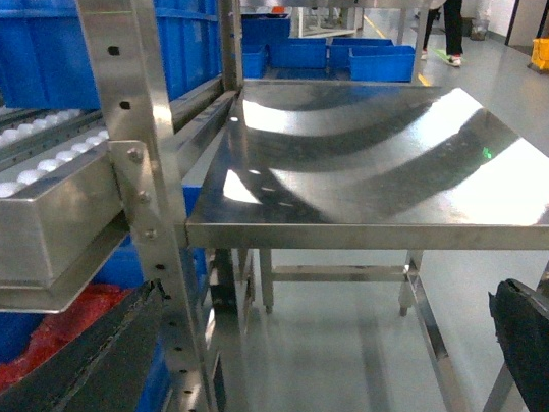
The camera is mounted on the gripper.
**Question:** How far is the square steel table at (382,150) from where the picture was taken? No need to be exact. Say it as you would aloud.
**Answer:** Twenty-seven inches.

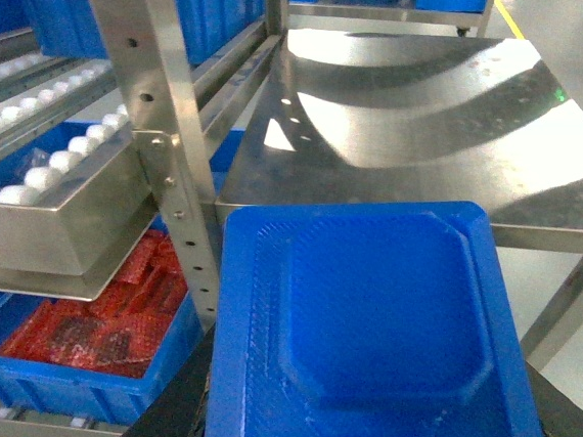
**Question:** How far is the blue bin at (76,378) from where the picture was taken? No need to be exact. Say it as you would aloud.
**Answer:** Twenty-five inches.

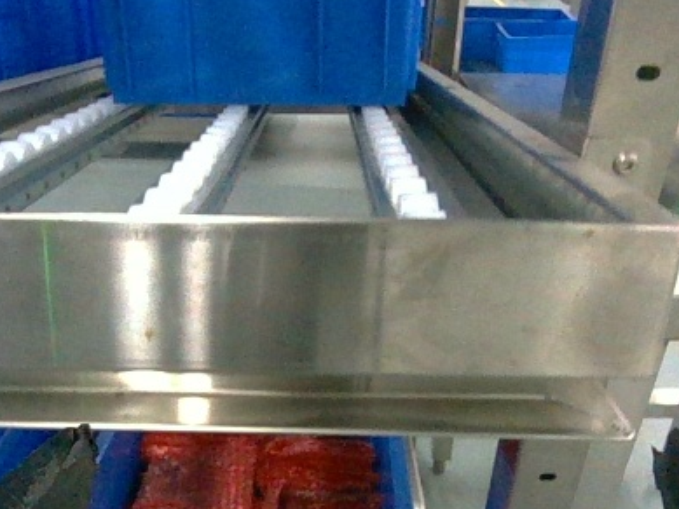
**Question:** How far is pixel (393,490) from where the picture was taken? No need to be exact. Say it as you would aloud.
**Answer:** Twenty-eight inches.

